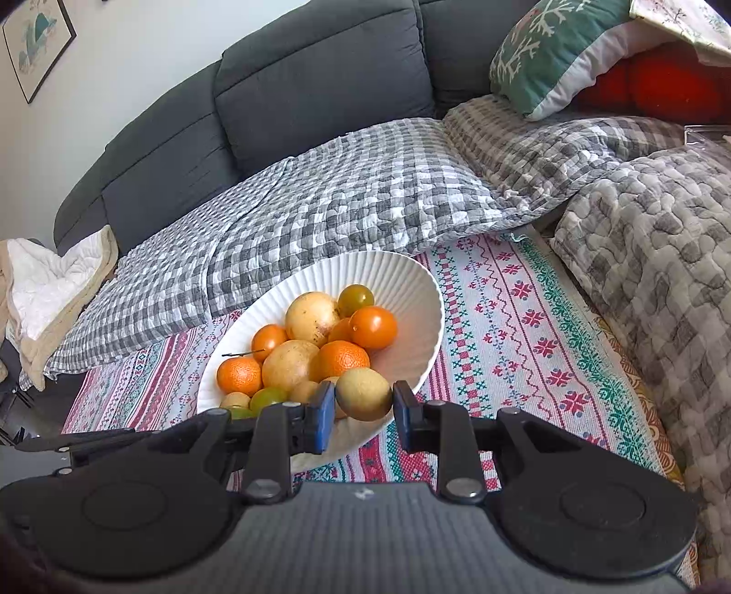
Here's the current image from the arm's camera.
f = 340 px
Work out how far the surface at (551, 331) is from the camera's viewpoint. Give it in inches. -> About 8.3 in from the camera.
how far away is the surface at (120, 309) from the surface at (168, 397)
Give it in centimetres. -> The distance is about 27.4 cm.
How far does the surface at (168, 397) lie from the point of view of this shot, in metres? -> The depth is 0.340 m.
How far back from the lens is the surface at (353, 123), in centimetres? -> Looks like 69.9 cm.
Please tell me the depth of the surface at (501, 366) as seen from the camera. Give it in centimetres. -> Maybe 21.0 cm.
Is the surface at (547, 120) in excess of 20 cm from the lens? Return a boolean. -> true
